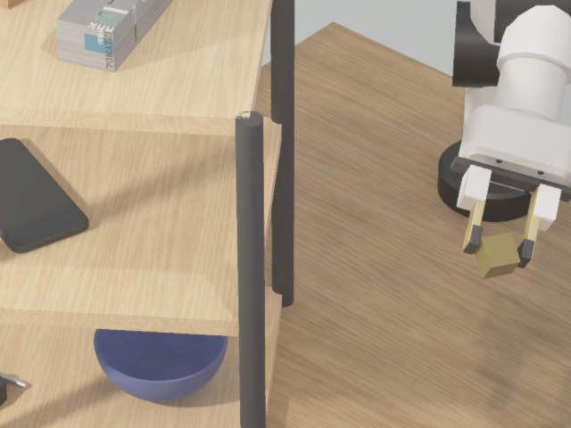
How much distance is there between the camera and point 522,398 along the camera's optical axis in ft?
6.432

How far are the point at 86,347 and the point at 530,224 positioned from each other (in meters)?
0.473

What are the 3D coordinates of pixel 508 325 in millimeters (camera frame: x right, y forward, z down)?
(207, 2040, 103)

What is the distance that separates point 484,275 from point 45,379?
449 mm

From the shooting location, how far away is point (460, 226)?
7.083 feet

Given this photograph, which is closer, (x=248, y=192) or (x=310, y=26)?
(x=248, y=192)

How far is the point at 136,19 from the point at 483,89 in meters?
0.524

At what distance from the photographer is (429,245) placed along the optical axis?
2134 mm

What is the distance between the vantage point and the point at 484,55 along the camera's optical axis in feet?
6.763

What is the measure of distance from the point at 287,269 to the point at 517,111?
372 millimetres

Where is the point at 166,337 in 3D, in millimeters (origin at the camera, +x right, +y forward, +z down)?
(-107, 1981, 111)

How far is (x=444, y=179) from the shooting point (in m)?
2.167

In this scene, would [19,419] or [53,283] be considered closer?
[53,283]

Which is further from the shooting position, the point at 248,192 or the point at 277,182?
the point at 277,182

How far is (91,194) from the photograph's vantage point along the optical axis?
72.91 inches

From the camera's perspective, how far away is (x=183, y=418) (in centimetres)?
191.6

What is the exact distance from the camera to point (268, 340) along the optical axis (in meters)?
1.999
